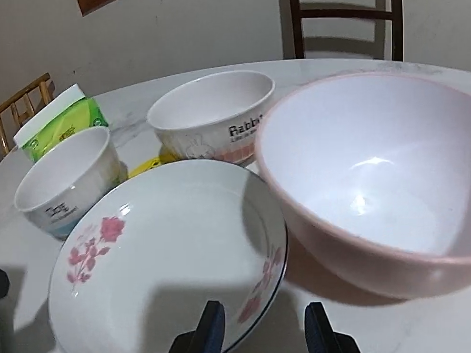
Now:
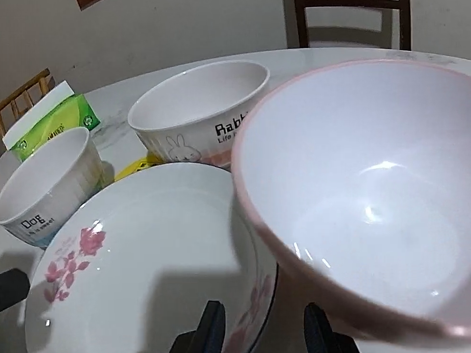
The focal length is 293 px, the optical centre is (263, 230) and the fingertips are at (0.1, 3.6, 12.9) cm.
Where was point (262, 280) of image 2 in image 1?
[271, 260]
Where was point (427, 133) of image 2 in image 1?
[412, 135]
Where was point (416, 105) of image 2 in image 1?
[400, 111]
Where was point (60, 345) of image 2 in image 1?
[83, 323]
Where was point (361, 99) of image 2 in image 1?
[354, 106]
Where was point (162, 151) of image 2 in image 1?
[180, 149]
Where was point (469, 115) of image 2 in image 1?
[445, 119]
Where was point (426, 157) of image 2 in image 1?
[411, 155]
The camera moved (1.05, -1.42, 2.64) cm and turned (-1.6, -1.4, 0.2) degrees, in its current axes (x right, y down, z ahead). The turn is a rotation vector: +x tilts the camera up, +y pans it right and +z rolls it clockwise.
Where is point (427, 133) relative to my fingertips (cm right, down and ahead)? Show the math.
In image 1: (412, 135)
Lens distortion: too large to triangulate
Estimated depth ≈ 14.6 cm
Right of the camera ≈ 9.7 cm
Down from the camera ≈ -5.7 cm
Offset = (right, down, depth) − fingertips = (9.7, -5.7, 14.6) − (0.1, 3.6, 12.9) = (9.6, -9.3, 1.7) cm
Between the fingers? no
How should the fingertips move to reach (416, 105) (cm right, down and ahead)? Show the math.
In image 1: (400, 111)
Lens distortion: too large to triangulate
Estimated depth ≈ 13.9 cm
Right of the camera ≈ 8.7 cm
Down from the camera ≈ -7.1 cm
Offset = (right, down, depth) − fingertips = (8.7, -7.1, 13.9) − (0.1, 3.6, 12.9) = (8.6, -10.7, 1.0) cm
Between the fingers? no
